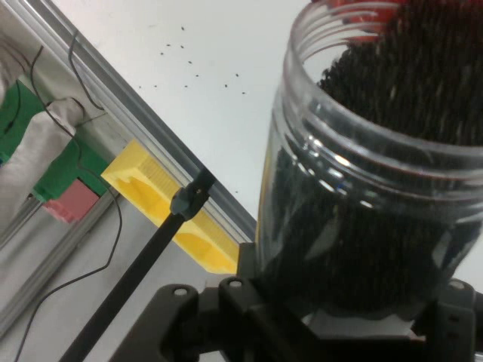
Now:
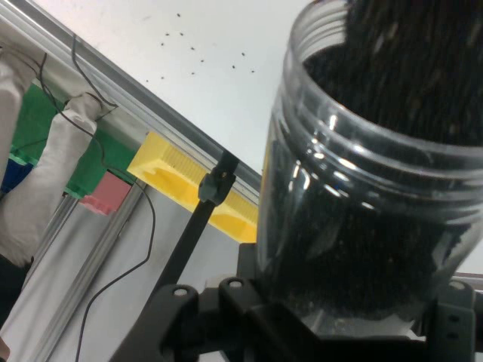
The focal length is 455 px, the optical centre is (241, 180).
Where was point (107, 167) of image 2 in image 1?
[79, 174]
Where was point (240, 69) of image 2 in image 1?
[232, 89]
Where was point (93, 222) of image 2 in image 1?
[53, 229]
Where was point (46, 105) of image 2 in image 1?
[27, 104]
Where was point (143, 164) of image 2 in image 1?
[118, 171]
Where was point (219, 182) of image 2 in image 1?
[192, 197]
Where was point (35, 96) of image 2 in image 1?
[18, 93]
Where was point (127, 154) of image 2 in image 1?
[101, 164]
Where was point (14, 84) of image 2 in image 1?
[1, 76]
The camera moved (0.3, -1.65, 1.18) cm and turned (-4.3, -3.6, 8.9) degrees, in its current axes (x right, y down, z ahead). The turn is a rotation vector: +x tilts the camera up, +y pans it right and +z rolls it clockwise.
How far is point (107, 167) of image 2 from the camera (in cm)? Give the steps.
Match in image 1: (79, 174)
Lens distortion: small
Corrected for the turn = (79, 174) rotated by (4.3, 3.6, -8.9) degrees = (109, 163)
Shift in y = 163 - 167 = -4 px, too small to triangulate
Depth by eye ≈ 214.1 cm
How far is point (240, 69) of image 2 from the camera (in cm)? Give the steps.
Match in image 1: (232, 89)
Lens distortion: small
Corrected for the turn = (232, 89) rotated by (4.3, 3.6, -8.9) degrees = (244, 53)
Shift in y = 53 - 69 = -16 px
Pixels from centre = 53 - 180 = -127 px
Depth = (focal length · move down - pixels from centre · move ahead) / shift = (455 · (-1.65) - (-127) · 1.18) / (-16) = (-750.75 - (-149.86)) / (-16) = -600.89 / (-16) = 37.6 cm
